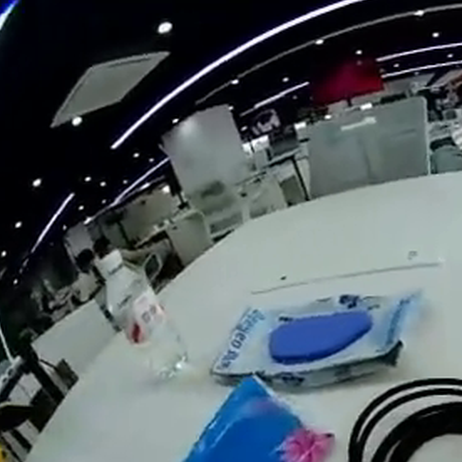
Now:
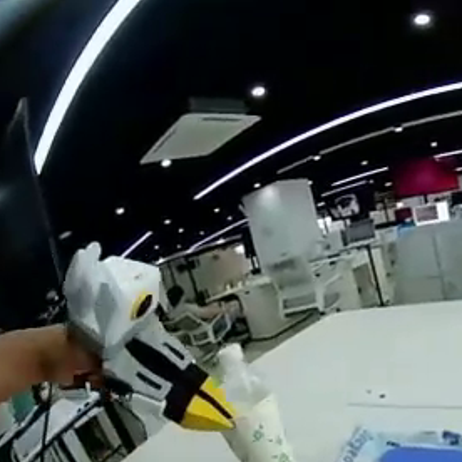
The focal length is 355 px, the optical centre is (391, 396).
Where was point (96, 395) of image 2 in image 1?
[18, 360]
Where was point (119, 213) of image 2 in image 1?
[37, 184]
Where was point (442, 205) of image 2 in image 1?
[367, 105]
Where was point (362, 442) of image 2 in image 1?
[251, 323]
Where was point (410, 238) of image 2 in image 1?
[324, 133]
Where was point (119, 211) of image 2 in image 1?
[37, 183]
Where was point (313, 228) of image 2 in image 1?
[238, 152]
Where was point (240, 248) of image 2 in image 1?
[165, 188]
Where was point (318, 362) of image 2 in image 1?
[228, 265]
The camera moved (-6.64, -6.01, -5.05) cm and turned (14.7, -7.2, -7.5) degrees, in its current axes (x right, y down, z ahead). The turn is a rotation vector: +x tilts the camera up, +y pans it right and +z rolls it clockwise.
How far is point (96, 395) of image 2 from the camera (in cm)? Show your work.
In image 1: (18, 360)
Lens distortion: too large to triangulate
Depth: about 60.6 cm
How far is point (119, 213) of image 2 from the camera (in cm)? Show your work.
In image 1: (37, 184)
Lens distortion: too large to triangulate
Depth: about 347.5 cm
